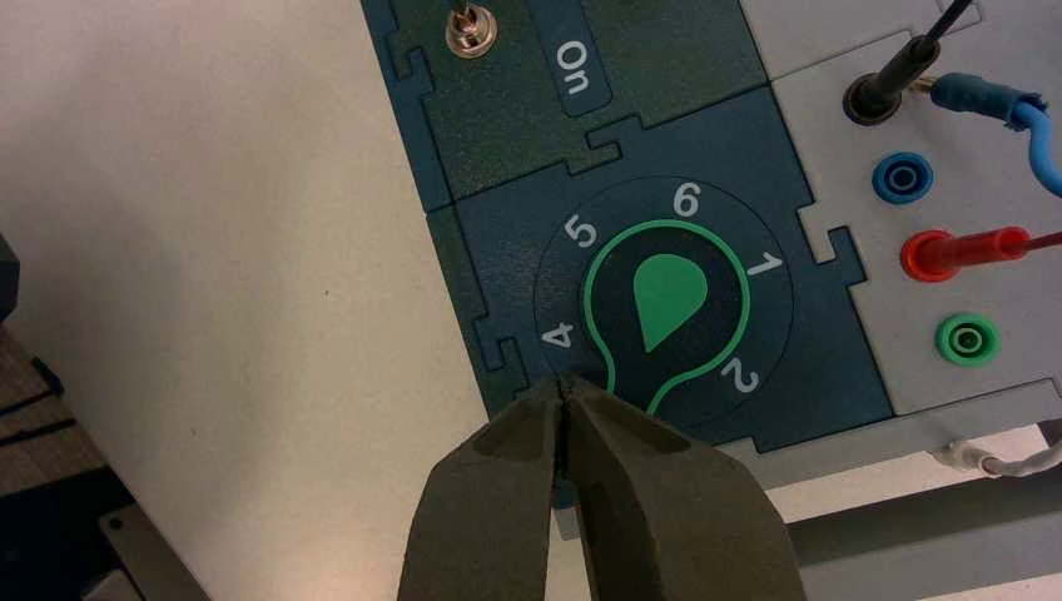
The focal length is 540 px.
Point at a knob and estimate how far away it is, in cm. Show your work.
Pixel: (669, 303)
Edges: (599, 349), (735, 254)
Apparent span = sqrt((735 - 599)**2 + (349 - 254)**2) = 166 px
Physical span ~ 4.2 cm
Depth = focal length * physical span / apparent span = 540 * 4.2 / 166 = 13.7 cm
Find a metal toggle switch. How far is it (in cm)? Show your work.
Pixel: (470, 28)
Edges: (446, 31), (497, 31)
Apparent span = 497 - 446 = 51 px
Physical span ~ 1.6 cm
Depth = focal length * physical span / apparent span = 540 * 1.6 / 51 = 16.9 cm
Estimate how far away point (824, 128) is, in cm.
14.6
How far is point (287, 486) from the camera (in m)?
0.27
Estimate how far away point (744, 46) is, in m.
0.15
